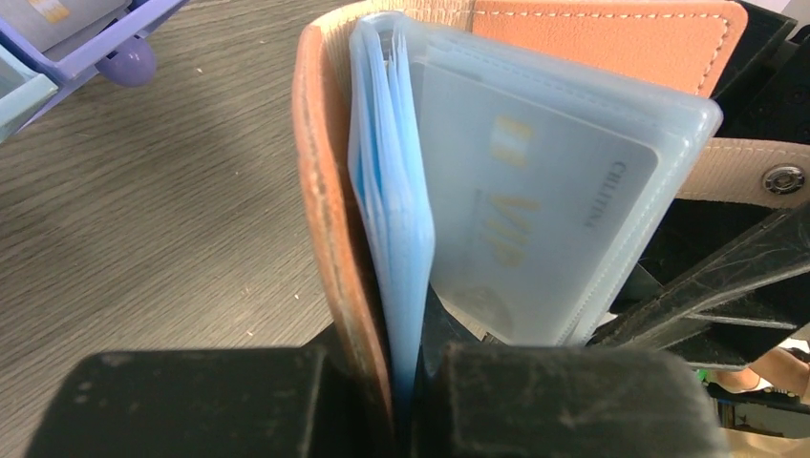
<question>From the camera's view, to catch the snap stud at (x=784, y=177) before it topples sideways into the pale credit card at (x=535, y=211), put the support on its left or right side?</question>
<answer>left</answer>
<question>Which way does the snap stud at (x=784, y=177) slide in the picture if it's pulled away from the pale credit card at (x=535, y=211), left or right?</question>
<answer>right</answer>
